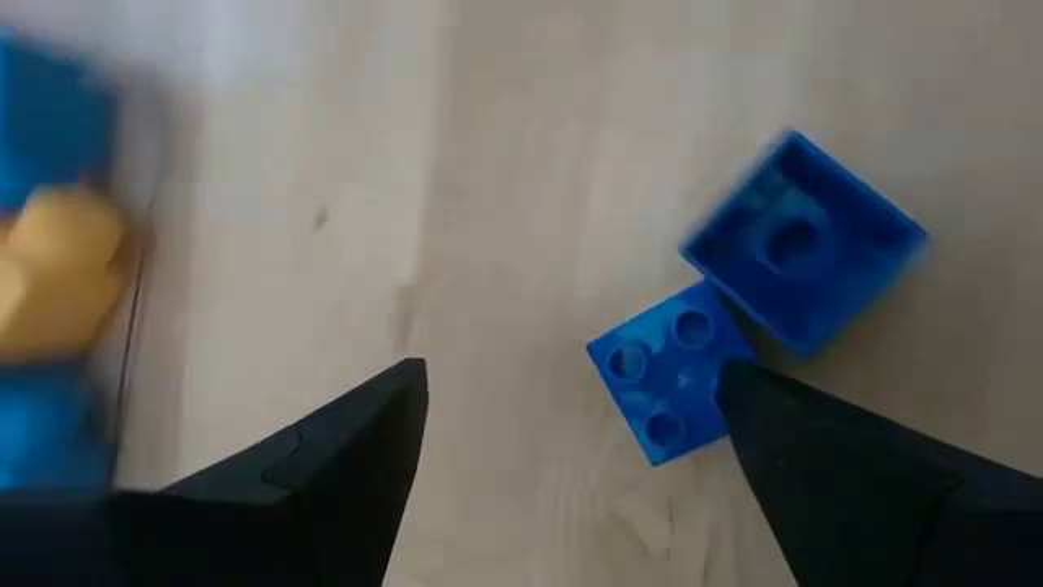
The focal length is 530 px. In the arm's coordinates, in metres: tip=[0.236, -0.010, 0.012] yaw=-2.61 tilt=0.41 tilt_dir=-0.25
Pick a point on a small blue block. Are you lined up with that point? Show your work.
Small blue block: pixel (660, 356)
Going straight down, the gripper lands at: (597, 366)
Gap right in the picture ≈ 0.017 m
Gap up in the picture ≈ 0.007 m
Picture right, in the arm's axes = (cos(yaw), sin(yaw)) = (cos(-2.61), sin(-2.61)) = (-0.862, -0.507)
Picture up, in the arm's axes = (-sin(yaw), cos(yaw)) = (0.507, -0.862)
Move = gap right * picture right + gap up * picture up = 0.017 * (-0.862, -0.507) + 0.007 * (0.507, -0.862) = (-0.011, -0.015) m
Target = tip + move = (0.236, -0.010) + (-0.011, -0.015) = (0.225, -0.025) m
Distance to move = sqrt((-0.011)^2 + (-0.015)^2) = 0.019 m
Lined up (within 0.02 m)? 0.019 < 0.02, so yes
